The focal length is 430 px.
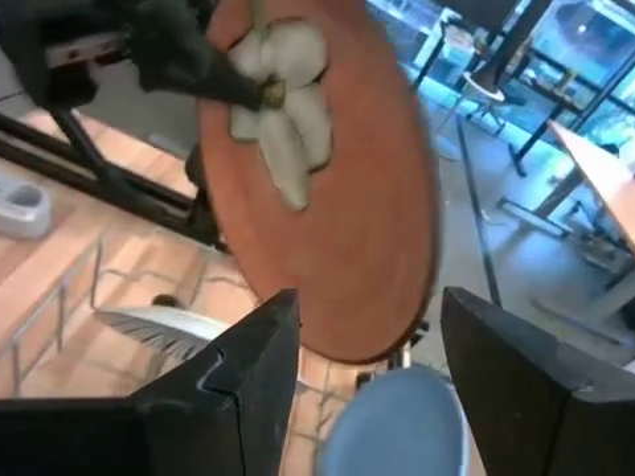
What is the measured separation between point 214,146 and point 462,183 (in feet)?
11.310

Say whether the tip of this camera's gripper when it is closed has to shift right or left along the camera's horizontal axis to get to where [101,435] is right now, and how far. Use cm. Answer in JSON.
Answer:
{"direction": "left", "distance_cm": 3.5}

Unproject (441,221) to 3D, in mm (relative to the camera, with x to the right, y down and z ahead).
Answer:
(49, -7, 169)

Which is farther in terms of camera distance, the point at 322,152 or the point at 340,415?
the point at 340,415

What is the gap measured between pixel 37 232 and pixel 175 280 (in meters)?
0.188

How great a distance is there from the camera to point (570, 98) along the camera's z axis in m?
3.895

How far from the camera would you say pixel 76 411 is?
3.7 cm

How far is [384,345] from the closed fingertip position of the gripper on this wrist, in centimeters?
10.8

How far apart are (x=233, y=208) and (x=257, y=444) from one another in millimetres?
257

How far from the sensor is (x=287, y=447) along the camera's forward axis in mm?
529

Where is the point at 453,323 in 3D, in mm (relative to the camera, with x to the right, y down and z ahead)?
(30, 19, 95)

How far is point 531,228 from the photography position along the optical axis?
3.423 metres

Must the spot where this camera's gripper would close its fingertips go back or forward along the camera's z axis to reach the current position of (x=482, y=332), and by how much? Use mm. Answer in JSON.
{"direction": "back", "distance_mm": 28}

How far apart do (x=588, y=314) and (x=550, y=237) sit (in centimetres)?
94.6

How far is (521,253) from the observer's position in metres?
3.040

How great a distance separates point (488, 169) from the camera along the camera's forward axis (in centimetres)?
389.6

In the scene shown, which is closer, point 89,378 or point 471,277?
point 89,378

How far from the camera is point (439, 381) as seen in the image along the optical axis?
44.2cm

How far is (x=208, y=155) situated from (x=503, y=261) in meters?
2.877

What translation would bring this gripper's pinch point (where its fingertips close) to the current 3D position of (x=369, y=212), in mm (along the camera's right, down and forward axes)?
(8, -30, 96)

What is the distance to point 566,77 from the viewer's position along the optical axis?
3880mm

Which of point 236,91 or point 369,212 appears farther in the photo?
point 236,91

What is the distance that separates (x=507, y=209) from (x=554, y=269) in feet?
2.121

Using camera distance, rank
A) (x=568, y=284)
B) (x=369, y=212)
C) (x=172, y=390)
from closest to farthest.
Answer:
(x=172, y=390) < (x=369, y=212) < (x=568, y=284)

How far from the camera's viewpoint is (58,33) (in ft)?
0.745

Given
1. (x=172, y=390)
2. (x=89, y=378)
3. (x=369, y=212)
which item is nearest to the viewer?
(x=172, y=390)

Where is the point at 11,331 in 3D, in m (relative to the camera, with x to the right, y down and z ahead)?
(-0.351, 0.107, 0.513)
